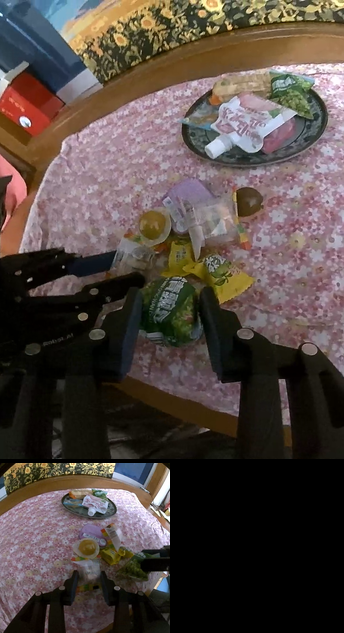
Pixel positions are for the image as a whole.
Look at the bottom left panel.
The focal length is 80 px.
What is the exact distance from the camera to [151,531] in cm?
22.2

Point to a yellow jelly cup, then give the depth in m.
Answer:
[87, 547], 0.127 m

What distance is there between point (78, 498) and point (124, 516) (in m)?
0.164

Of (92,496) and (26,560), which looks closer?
(26,560)

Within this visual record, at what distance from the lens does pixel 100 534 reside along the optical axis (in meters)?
0.155

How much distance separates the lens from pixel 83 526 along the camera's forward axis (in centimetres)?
16.3

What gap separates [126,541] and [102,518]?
0.275 feet

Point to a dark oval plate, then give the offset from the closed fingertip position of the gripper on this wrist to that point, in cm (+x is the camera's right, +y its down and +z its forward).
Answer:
[110, 513], offset (7.0, -14.8, 9.0)

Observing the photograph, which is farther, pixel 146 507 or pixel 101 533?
pixel 146 507

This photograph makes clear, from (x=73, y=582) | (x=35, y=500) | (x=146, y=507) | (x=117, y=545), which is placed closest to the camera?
(x=73, y=582)

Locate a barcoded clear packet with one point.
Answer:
(114, 536)

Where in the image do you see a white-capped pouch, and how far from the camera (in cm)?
(95, 504), 19.0 cm

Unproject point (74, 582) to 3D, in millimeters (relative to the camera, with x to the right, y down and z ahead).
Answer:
(-13, 42, 90)

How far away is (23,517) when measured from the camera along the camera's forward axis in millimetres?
176

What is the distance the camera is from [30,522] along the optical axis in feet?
0.559

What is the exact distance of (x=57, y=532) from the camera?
16.1 cm

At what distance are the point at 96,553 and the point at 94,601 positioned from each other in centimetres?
7.5

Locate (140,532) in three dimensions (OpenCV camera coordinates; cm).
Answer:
(17.5, -5.1, 20.6)

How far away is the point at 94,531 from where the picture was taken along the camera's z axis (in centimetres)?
15.7

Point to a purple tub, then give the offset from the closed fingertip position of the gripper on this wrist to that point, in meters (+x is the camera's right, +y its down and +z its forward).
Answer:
[90, 530], offset (0.006, -0.075, 0.028)

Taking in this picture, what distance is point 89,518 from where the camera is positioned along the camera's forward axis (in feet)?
0.639

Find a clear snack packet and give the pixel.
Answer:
[90,567]

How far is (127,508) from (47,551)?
32.5 cm
